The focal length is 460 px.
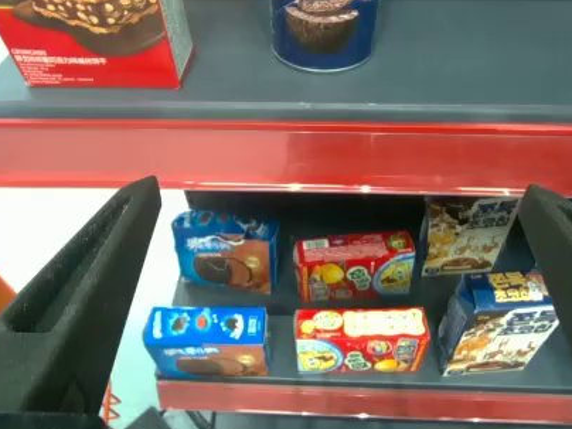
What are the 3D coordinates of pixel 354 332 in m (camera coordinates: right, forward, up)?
(0.081, 0.541, -0.138)

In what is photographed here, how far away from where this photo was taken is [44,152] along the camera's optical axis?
284mm

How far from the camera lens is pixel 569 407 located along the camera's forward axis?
55.3cm

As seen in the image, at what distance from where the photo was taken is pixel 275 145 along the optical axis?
0.270 metres

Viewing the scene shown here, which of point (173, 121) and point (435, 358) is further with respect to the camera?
point (435, 358)

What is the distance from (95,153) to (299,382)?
1.328 ft

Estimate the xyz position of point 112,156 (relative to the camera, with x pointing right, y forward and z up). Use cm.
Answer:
(-10.3, 28.3, 3.5)

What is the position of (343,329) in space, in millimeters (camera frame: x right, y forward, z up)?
(68, 545, -135)

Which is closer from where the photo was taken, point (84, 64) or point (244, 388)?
point (84, 64)

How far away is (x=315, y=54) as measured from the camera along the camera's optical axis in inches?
11.33

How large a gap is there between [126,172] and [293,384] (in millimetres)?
391

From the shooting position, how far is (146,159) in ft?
0.923

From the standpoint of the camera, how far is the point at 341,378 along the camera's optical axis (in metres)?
0.573

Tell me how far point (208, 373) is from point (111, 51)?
0.430m

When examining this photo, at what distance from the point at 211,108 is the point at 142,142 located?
4.6 cm

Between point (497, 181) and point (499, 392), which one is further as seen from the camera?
point (499, 392)

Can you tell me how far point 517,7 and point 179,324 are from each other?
474 millimetres

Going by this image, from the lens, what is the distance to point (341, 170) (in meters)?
0.275

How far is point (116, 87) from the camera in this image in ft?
0.946

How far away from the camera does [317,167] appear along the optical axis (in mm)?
275

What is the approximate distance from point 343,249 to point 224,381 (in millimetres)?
226
